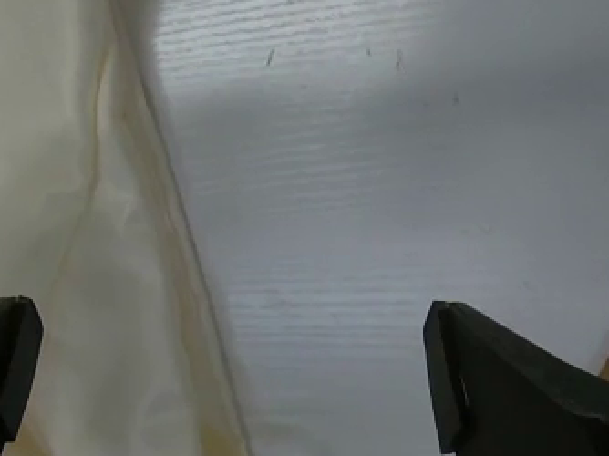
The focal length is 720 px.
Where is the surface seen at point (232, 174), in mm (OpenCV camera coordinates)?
(-28, -21, 279)

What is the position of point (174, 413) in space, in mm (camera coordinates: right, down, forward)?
(-56, 79, 303)

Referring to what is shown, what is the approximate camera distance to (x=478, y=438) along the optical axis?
125 millimetres

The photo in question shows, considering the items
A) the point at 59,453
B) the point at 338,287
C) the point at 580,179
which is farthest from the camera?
the point at 59,453

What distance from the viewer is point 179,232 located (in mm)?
295

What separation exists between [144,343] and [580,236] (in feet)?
0.604

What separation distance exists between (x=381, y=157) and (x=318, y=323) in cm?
7.5

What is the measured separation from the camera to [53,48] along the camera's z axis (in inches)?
11.01

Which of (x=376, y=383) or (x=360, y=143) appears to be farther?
(x=376, y=383)

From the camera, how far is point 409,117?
0.249m

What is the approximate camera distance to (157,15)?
264 mm

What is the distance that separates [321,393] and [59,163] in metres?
0.148

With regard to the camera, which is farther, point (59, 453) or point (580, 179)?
point (59, 453)

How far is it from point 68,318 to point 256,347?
3.61 inches

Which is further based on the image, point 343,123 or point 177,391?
point 177,391

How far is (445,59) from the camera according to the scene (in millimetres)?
238

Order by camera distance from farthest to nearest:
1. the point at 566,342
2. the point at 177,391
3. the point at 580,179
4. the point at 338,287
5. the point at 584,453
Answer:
the point at 177,391 → the point at 338,287 → the point at 566,342 → the point at 580,179 → the point at 584,453

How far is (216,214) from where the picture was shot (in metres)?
0.288

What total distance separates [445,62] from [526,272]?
3.09 inches

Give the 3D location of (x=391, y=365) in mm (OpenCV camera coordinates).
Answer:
(34, 55, 288)

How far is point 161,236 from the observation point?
29.4 cm

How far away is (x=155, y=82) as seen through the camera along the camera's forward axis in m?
0.275

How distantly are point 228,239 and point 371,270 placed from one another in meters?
0.059
